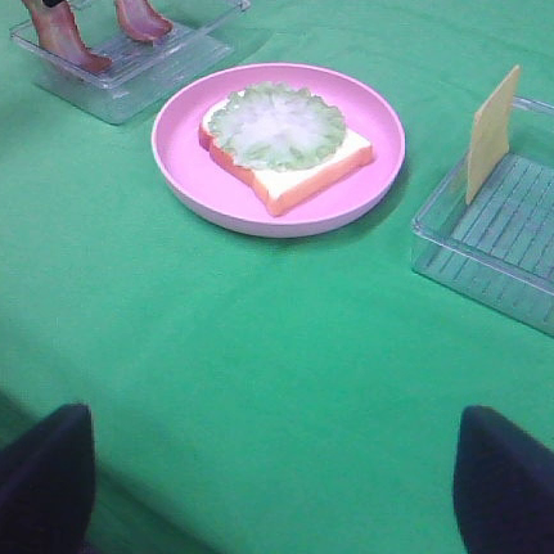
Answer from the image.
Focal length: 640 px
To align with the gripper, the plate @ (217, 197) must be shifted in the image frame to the right.
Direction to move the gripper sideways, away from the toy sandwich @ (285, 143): left.
